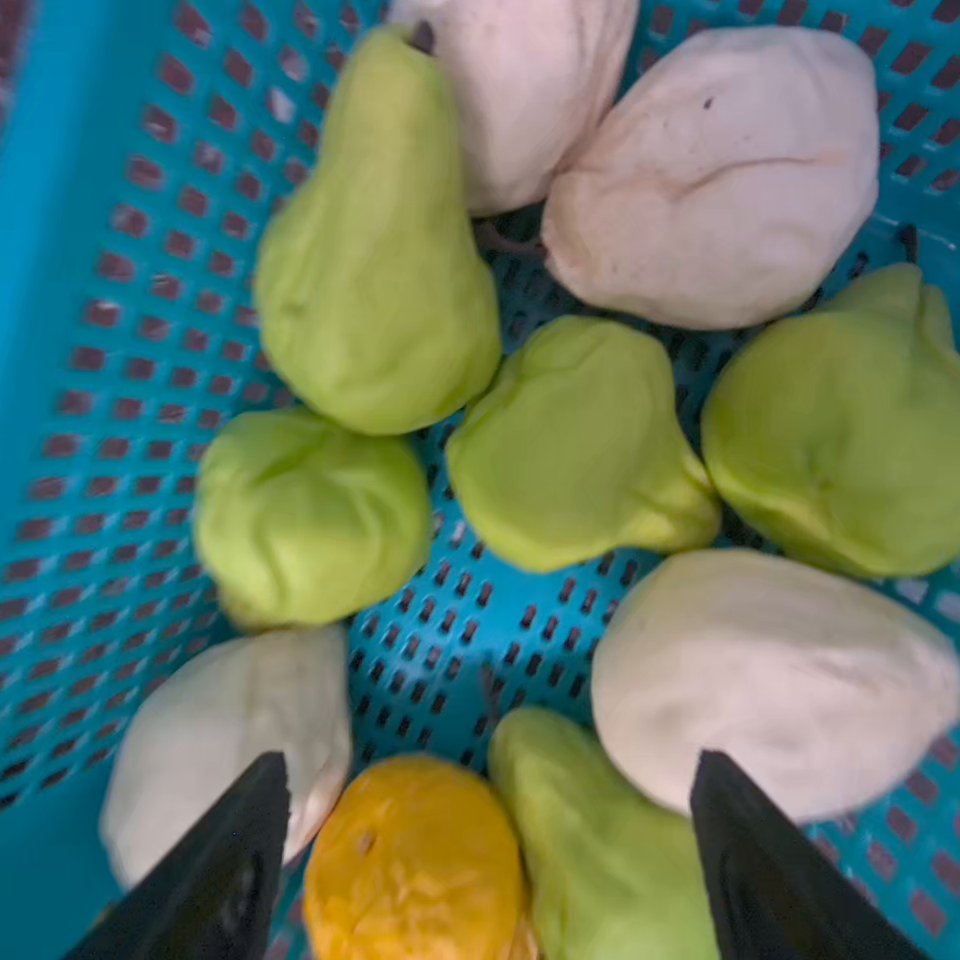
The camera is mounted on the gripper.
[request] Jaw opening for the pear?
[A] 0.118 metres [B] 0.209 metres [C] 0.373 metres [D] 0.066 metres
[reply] [D]
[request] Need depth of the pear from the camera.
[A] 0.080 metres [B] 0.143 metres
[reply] [B]
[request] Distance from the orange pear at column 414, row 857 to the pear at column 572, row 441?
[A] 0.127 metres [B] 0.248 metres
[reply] [A]
